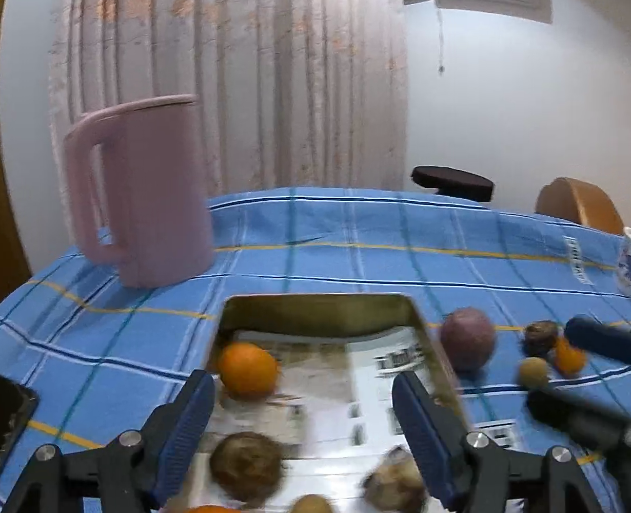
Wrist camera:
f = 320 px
What's the extra depth of the spot at [414, 88] beyond the spot at [288, 385], in centimetres? Use a full sentence.
The distance from the camera to the spot at [414, 88] exceeds that to the spot at [288, 385] by 211.4 cm.
Tell me the distance from the viewpoint to the spot at [339, 63]. Measure in centimetres. Use a full sentence.
Looking through the camera, the spot at [339, 63] is about 156.2 cm away.
Depth of the spot at [509, 157] from the viewer, in centimetres? Use a full sentence.
The spot at [509, 157] appears at a camera distance of 216.6 cm.
Is the spot at [399, 370] in front of the spot at [139, 319], as seen from the camera? True or false?
True
Tell me the distance from the viewpoint to the spot at [524, 228]. Measure in centimetres. Use a full sentence.
The spot at [524, 228] is at a depth of 41.7 cm.
